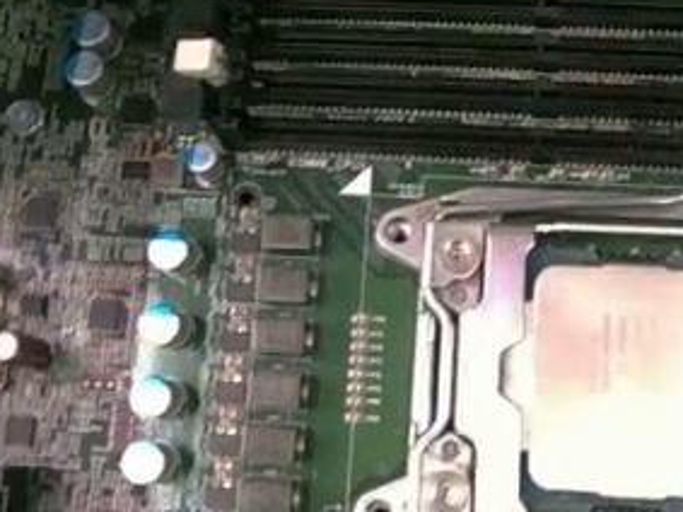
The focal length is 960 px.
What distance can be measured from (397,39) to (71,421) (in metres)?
0.10

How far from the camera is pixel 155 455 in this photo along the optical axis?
0.602ft

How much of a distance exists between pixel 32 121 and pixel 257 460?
0.285 ft

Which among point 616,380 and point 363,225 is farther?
point 363,225

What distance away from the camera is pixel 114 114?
209mm

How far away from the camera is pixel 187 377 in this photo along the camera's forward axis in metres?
0.19

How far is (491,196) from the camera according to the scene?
19.3 centimetres

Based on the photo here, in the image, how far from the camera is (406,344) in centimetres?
19.0

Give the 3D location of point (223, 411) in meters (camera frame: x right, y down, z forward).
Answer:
(-0.023, 0.031, 0.191)

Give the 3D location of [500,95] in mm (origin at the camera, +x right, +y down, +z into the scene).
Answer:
(33, -33, 196)

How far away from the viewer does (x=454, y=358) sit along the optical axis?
184 millimetres

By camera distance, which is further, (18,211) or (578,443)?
(18,211)

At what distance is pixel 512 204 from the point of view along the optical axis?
0.622ft

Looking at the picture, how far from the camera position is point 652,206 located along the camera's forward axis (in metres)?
0.19

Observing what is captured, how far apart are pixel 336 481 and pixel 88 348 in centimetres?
5.7

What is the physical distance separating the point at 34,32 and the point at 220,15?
0.05 metres

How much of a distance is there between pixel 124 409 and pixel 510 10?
4.45 inches

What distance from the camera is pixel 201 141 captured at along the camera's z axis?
0.662 feet

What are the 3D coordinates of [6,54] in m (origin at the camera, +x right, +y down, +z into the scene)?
(-0.073, -0.044, 0.215)

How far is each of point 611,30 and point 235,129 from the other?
0.08 metres
